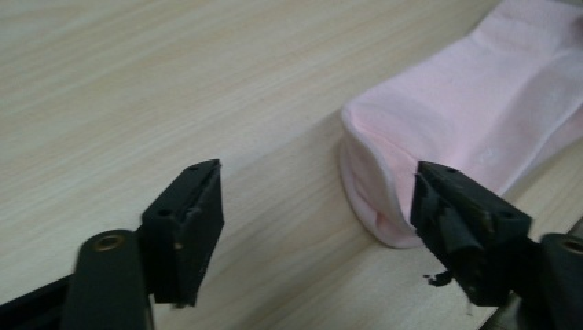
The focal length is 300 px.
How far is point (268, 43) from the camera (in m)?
0.17
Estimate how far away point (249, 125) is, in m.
0.14
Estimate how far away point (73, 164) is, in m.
0.12
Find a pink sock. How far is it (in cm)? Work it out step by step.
Position in the image: (479, 113)
Edge pixels: (434, 57), (515, 181)
Size in the image = sqrt((515 - 434)^2 + (181 - 57)^2) = 148 px
True size: about 7.7 cm
Distance = focal length * true size / size in the image = 300 * 7.7 / 148 = 15.6 cm
